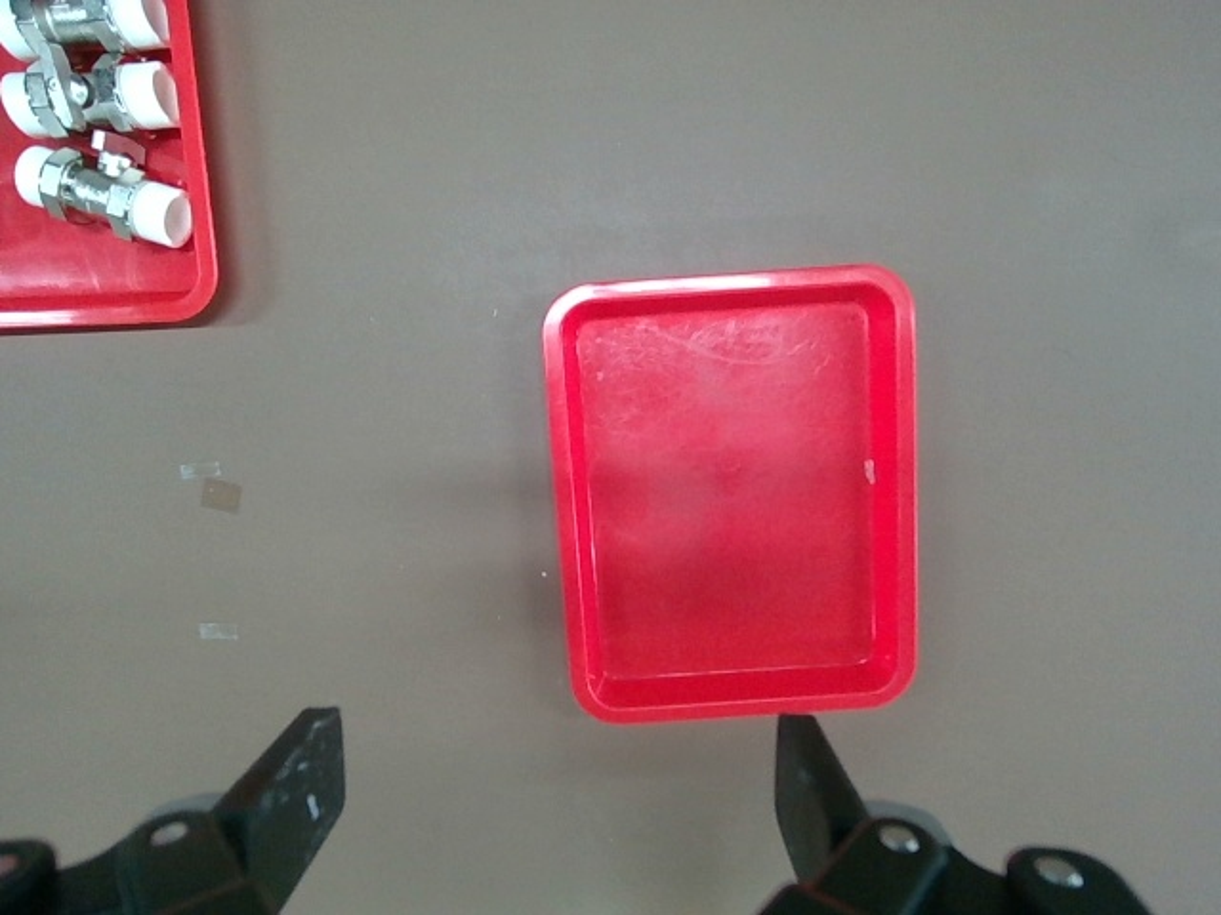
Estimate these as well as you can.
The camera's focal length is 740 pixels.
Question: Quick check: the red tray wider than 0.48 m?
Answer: no

